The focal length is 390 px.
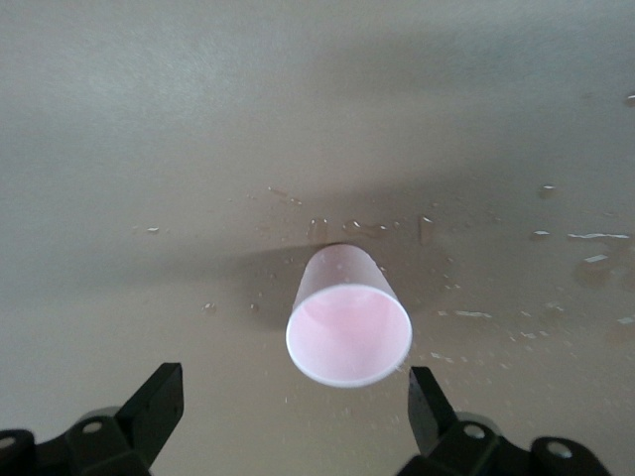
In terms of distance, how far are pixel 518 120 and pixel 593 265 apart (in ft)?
0.47

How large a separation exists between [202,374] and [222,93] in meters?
0.24

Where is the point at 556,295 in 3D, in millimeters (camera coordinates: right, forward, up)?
(200, 325, -45)

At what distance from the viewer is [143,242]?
297mm

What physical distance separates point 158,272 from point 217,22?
0.19m

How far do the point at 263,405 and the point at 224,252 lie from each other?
165 mm

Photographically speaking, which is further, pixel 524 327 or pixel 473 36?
pixel 524 327

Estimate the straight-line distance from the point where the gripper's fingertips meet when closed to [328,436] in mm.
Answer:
264

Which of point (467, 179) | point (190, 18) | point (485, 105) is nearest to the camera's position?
point (190, 18)

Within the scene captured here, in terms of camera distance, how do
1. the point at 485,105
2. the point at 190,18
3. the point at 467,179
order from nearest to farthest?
the point at 190,18 < the point at 485,105 < the point at 467,179

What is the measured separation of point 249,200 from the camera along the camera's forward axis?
285 mm

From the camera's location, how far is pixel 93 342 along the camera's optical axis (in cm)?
33.5

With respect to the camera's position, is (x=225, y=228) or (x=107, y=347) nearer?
(x=225, y=228)

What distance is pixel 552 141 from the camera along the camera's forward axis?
271mm

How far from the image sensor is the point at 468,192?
0.29 metres

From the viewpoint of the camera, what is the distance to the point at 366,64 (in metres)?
0.25

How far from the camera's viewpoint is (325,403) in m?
0.37

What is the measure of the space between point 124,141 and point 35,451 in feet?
0.71

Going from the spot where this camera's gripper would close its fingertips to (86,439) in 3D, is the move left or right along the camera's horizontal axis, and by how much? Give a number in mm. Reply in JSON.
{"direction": "left", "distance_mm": 50}

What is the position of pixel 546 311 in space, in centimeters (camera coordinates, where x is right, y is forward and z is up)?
(19.6, 33.1, -6.0)

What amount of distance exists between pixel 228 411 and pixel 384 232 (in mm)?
233

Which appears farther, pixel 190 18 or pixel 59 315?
pixel 59 315

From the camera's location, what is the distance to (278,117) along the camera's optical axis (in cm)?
26.1

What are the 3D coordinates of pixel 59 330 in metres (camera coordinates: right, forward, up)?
(-0.226, 0.329, -0.076)

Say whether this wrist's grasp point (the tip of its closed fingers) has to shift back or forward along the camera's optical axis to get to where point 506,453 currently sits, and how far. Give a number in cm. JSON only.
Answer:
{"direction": "back", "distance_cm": 6.3}

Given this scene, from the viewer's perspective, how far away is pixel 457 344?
34.4cm

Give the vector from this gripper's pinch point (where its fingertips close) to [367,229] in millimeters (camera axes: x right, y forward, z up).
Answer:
(46, 132, 72)
